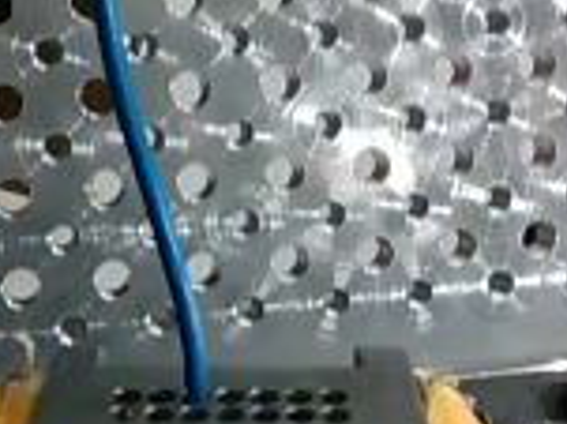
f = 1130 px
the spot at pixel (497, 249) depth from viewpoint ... 10.5in.
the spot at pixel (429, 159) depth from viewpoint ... 10.2in.
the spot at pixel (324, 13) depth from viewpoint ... 9.8in.
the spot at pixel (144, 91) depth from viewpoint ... 9.5in.
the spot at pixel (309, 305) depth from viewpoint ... 10.1in.
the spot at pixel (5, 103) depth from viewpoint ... 9.3in.
